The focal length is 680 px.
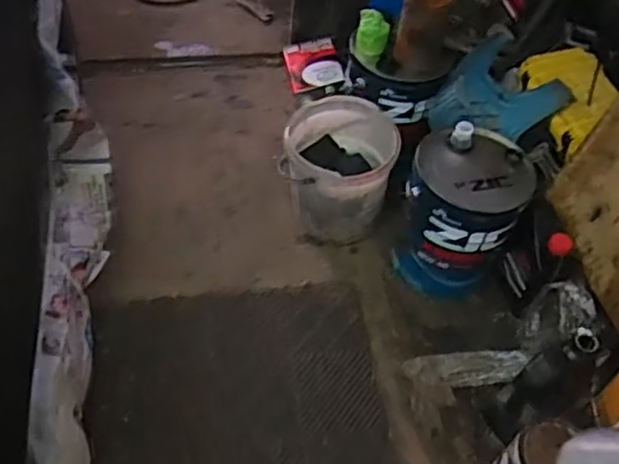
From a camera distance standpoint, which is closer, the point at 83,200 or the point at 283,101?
the point at 83,200

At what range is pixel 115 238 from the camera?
1.96 m

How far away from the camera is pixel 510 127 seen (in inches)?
73.55

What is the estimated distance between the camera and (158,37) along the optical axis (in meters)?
2.45

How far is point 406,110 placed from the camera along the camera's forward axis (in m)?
1.83

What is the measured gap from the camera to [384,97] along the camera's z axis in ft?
5.92

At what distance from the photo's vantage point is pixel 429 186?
156.5 cm

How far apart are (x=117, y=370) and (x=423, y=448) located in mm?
742

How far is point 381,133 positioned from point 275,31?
3.147ft

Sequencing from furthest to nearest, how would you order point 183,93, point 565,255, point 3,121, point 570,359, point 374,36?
1. point 183,93
2. point 374,36
3. point 565,255
4. point 570,359
5. point 3,121

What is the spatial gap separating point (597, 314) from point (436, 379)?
413 millimetres

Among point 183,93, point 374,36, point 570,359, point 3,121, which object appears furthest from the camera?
point 183,93

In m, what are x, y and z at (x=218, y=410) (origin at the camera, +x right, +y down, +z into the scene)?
(-0.209, 0.412, 1.569)

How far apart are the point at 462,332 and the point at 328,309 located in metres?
0.35

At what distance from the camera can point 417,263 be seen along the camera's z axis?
1701mm

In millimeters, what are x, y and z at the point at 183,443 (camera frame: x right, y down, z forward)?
(-283, 474, 1525)

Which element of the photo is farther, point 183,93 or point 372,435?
point 183,93

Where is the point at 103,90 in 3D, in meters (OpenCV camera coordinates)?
(-0.706, -0.485, 2.326)

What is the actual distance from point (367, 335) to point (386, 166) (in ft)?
1.44

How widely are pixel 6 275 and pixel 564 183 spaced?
4.383 feet

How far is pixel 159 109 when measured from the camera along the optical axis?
226.6cm

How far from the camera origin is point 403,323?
1.78 m

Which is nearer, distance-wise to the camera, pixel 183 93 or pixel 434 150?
pixel 434 150
